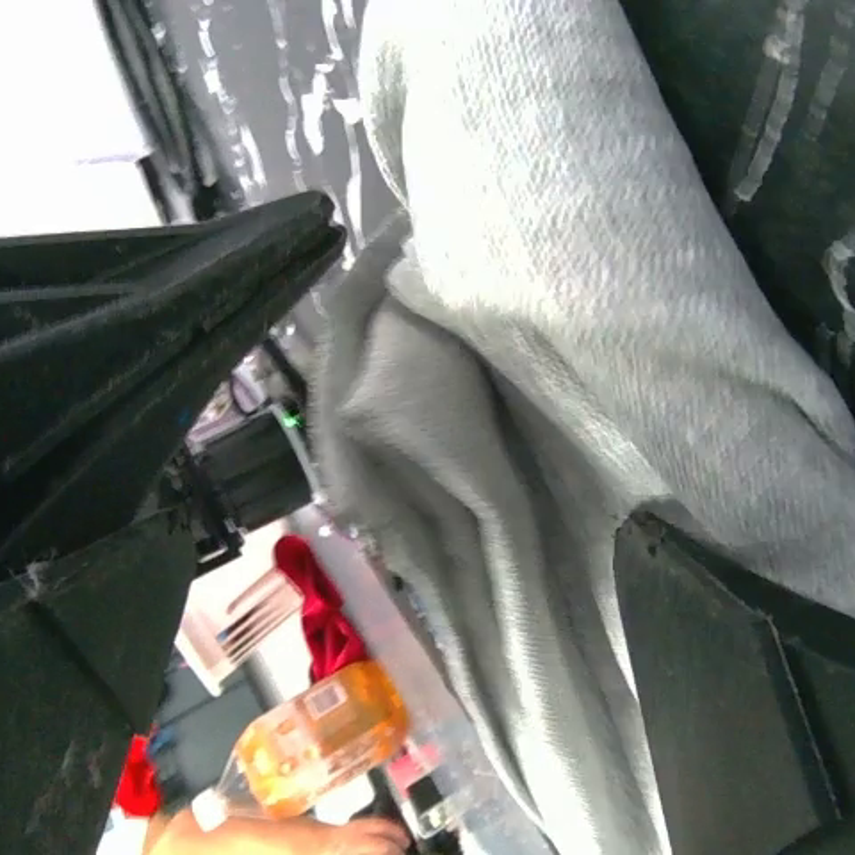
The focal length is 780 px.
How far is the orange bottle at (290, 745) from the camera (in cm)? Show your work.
True size ~ 8.7 cm
Edges: (269, 712), (321, 795)
Size in the image = sqrt((321 - 269)**2 + (795 - 712)**2) = 98 px
Depth = focal length * true size / size in the image = 780 * 8.7 / 98 = 69.2 cm
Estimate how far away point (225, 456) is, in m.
0.43
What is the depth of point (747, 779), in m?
0.09
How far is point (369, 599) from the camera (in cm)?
59.4
